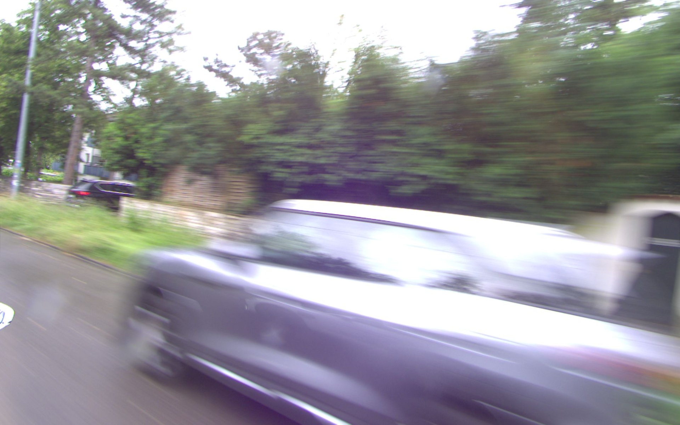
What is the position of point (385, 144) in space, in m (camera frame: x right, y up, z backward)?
(0.95, 1.62, -7.58)

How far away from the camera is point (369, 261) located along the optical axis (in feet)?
7.76

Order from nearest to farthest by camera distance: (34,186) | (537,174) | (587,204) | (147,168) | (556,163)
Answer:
1. (587,204)
2. (537,174)
3. (556,163)
4. (147,168)
5. (34,186)

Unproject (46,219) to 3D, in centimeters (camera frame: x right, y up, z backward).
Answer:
(-823, 6, -974)

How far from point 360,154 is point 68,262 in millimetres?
6610

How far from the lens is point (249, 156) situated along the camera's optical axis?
9.80 m

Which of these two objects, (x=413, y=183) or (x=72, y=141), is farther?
(x=72, y=141)

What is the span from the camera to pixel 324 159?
8830 mm

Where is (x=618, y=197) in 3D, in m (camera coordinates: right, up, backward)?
(5.44, 0.47, -6.85)

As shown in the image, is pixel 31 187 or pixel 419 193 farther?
pixel 31 187

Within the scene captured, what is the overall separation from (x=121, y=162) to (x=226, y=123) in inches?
304

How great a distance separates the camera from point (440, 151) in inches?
286

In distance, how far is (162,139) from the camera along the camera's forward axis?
1325 cm

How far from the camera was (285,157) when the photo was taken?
9376 millimetres

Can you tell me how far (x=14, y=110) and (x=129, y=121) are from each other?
41.9ft

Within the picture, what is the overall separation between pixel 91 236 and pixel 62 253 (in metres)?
0.82

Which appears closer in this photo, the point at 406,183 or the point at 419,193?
the point at 406,183

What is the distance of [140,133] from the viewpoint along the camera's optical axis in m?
13.7

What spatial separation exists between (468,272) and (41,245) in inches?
417

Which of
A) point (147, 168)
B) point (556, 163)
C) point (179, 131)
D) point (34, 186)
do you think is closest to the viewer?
point (556, 163)

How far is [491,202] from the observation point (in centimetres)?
717

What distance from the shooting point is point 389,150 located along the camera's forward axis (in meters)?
7.53

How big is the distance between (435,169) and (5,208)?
13357 mm
